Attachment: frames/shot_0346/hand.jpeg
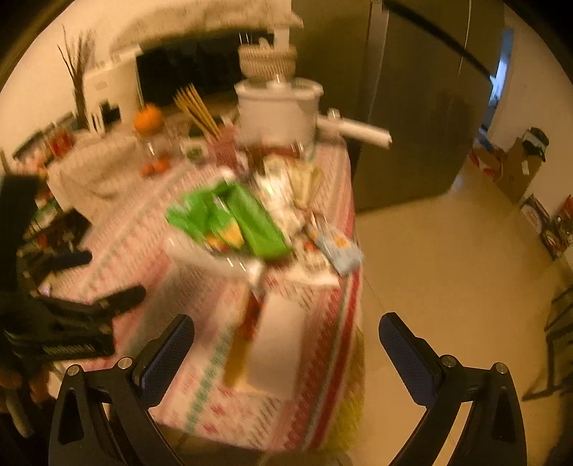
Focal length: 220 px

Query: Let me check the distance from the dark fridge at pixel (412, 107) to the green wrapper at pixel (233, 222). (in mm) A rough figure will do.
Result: 671 mm
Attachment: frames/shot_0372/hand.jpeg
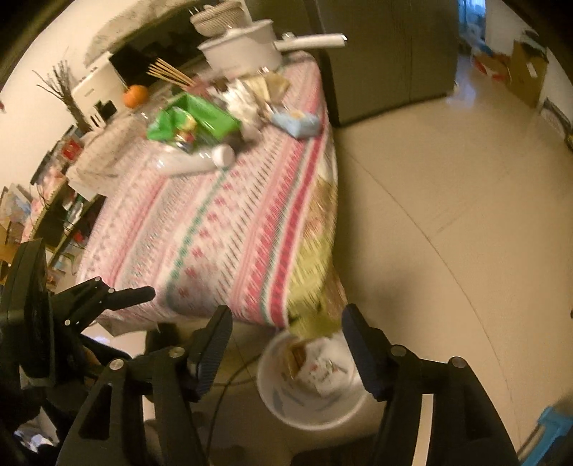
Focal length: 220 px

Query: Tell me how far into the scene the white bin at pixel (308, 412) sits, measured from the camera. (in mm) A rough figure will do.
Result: 296 mm
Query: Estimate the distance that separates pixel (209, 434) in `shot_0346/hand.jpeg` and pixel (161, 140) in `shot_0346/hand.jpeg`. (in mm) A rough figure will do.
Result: 605 mm
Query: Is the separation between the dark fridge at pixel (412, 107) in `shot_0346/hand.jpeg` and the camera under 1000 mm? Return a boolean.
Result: True
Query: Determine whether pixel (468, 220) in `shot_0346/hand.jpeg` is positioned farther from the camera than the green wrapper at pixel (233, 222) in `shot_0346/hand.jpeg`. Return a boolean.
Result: True
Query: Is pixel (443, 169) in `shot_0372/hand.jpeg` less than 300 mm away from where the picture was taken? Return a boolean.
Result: False
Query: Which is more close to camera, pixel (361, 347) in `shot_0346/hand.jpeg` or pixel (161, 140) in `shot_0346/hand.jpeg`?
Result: Pixel (361, 347) in `shot_0346/hand.jpeg`
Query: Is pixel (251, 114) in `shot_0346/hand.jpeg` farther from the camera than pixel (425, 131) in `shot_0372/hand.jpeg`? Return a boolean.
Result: False
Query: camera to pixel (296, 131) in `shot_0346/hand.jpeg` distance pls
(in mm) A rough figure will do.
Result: 521 mm
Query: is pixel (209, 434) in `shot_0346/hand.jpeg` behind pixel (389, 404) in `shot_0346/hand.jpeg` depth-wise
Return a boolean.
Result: False
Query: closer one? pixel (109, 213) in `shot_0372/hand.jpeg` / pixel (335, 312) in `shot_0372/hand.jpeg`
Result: Pixel (335, 312) in `shot_0372/hand.jpeg`
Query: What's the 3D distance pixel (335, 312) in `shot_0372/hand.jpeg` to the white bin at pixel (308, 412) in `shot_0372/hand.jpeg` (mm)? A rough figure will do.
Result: 235 mm
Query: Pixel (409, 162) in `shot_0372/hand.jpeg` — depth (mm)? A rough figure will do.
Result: 658 mm
